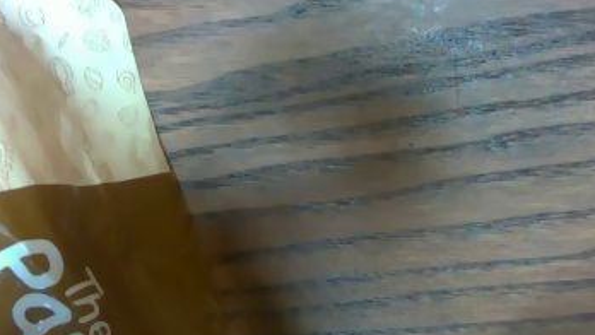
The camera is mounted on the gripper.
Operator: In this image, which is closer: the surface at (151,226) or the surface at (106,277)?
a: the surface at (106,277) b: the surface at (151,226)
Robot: a
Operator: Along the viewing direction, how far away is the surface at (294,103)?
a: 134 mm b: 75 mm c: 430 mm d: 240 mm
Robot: a
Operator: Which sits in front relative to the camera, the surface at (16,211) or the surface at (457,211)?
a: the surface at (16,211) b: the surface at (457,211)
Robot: a
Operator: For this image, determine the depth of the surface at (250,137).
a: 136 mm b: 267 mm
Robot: a
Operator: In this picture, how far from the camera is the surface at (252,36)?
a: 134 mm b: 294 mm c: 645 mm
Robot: a
